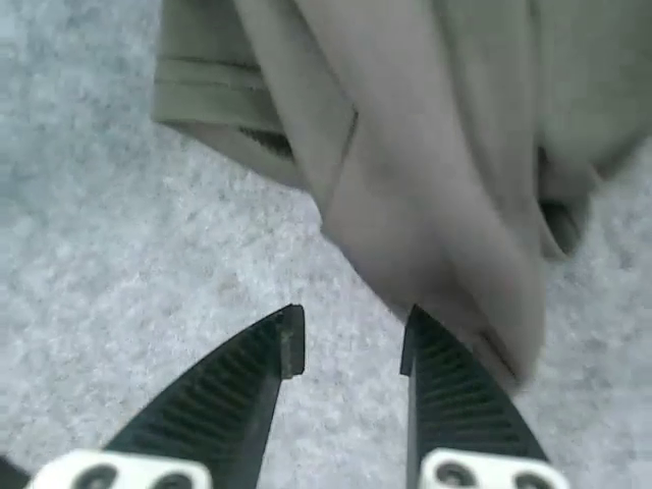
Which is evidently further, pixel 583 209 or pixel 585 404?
pixel 585 404

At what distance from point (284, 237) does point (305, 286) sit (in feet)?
0.073

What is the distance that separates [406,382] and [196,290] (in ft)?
0.317

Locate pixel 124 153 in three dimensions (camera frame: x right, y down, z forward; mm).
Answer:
(-72, -31, 157)

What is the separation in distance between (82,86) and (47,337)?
0.100 m

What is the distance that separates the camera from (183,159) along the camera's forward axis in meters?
0.158

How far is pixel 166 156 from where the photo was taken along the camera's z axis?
15.7cm

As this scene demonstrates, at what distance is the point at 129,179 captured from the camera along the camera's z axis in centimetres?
16.0

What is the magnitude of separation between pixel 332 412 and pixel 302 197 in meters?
0.102

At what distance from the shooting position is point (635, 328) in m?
0.183

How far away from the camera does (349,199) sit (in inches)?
5.77

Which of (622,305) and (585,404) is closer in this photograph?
(622,305)

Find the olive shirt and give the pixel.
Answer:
[438, 153]

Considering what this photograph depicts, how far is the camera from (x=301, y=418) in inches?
8.21

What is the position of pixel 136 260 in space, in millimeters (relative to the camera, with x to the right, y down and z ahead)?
(-75, 6, 174)

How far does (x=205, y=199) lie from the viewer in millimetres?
164

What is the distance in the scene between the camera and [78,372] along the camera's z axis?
19.2 cm

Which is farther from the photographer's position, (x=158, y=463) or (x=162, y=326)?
(x=162, y=326)
